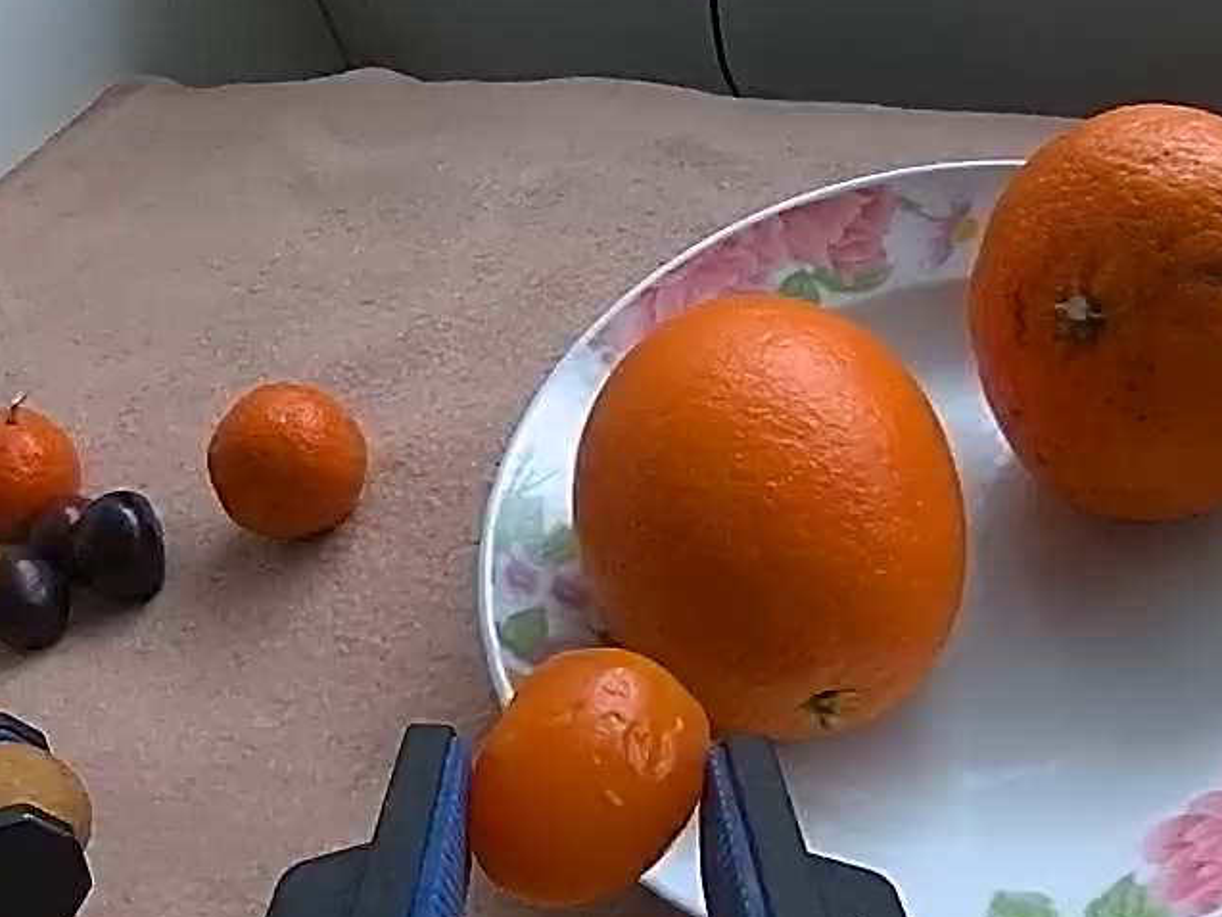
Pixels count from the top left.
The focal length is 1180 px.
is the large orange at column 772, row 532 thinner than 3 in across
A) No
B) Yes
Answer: B)
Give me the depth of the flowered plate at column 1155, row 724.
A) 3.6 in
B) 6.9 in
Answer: B)
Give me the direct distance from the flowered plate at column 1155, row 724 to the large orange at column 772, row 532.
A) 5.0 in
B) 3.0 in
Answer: B)
